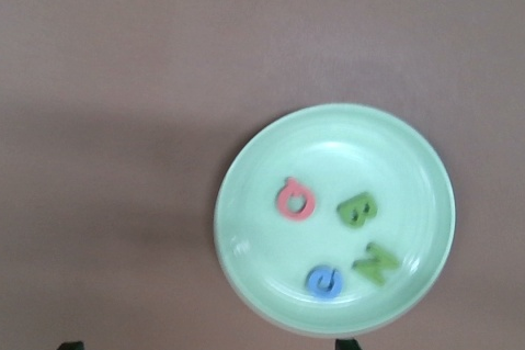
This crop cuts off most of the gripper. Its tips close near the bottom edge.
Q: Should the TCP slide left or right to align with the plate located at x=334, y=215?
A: right
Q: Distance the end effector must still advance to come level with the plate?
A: approximately 21.3 cm
